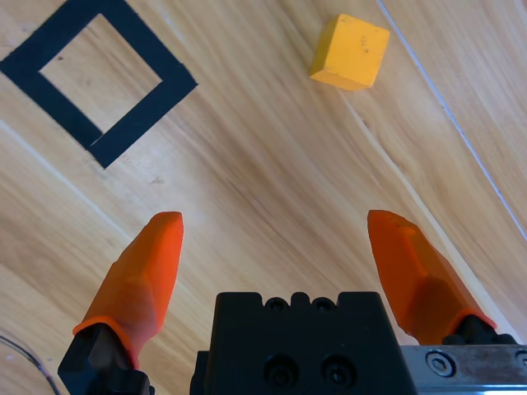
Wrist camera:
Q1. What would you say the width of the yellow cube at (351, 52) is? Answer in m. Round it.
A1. 0.05 metres

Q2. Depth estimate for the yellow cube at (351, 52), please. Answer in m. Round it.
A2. 0.23 metres

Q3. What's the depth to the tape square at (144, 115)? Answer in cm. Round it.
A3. 26 centimetres

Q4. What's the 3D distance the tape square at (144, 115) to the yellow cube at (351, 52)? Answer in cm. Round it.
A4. 16 centimetres

